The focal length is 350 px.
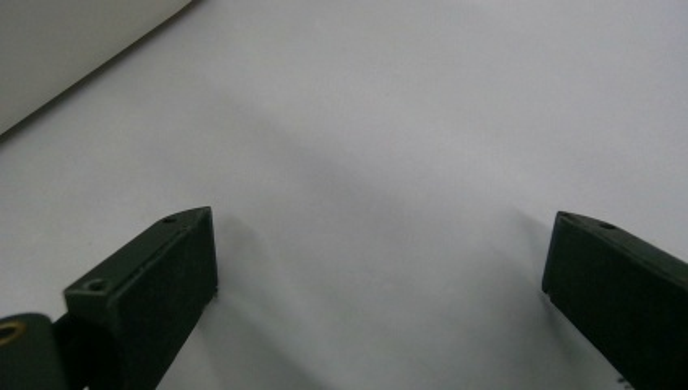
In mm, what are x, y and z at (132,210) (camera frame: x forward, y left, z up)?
(110, 66, -5)

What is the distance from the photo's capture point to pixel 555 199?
0.119 metres

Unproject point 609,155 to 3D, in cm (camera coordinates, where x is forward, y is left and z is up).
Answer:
(12.6, -9.6, 1.4)

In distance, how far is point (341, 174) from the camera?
0.120 metres

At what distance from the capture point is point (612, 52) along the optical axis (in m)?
0.145

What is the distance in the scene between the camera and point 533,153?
126 mm

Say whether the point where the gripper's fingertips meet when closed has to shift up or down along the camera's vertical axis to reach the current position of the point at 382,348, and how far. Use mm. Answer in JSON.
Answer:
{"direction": "down", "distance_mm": 37}

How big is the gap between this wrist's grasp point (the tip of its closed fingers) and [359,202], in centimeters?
0.7

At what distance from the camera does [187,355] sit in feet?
0.264

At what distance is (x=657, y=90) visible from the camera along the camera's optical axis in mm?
138

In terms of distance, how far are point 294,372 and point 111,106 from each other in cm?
11.3

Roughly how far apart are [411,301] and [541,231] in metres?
0.042

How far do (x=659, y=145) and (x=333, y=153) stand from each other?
4.69 inches

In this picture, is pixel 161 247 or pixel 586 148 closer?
pixel 161 247

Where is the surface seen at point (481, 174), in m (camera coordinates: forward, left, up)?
(0.122, -0.048, 0.007)

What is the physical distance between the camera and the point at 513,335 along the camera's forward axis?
86 millimetres

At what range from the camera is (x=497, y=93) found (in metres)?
0.136

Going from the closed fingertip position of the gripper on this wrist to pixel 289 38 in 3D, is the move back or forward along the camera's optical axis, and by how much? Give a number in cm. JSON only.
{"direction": "forward", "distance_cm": 3.2}

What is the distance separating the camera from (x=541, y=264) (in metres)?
0.092

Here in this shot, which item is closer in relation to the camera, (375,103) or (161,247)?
(161,247)

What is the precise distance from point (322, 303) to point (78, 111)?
11.1 centimetres

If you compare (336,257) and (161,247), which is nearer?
(161,247)

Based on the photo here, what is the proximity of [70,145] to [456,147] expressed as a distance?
0.443 feet

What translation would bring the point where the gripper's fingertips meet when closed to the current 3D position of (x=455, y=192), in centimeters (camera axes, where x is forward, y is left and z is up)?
(0.7, -2.9, 0.7)

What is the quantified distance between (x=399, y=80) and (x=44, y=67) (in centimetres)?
12.1
